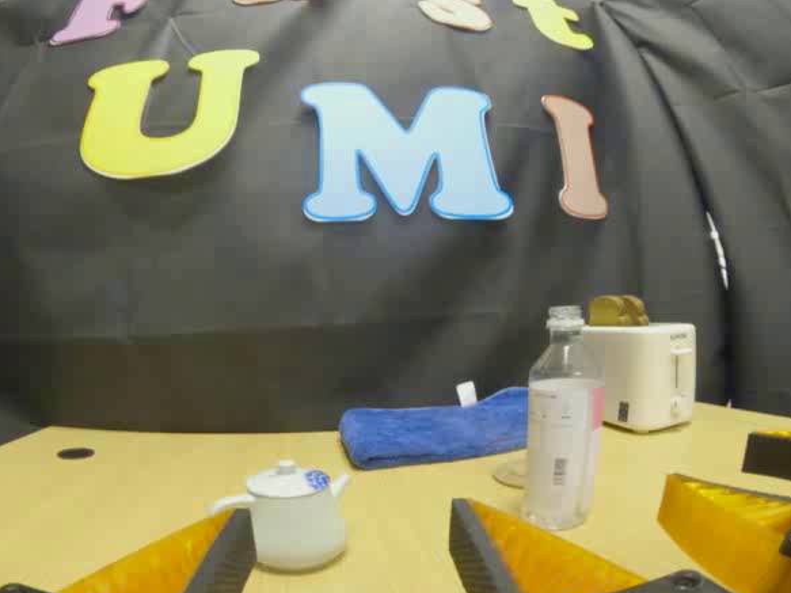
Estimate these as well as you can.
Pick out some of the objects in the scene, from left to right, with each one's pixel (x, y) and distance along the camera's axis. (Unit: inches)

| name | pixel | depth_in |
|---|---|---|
| yellow letter U | [113, 144] | 26.1 |
| white teapot | [297, 523] | 10.7 |
| blue towel | [372, 438] | 20.6 |
| blue letter M | [448, 132] | 28.6 |
| clear plastic bottle | [566, 386] | 11.5 |
| brown letter I | [581, 197] | 29.2 |
| white toaster | [650, 371] | 18.9 |

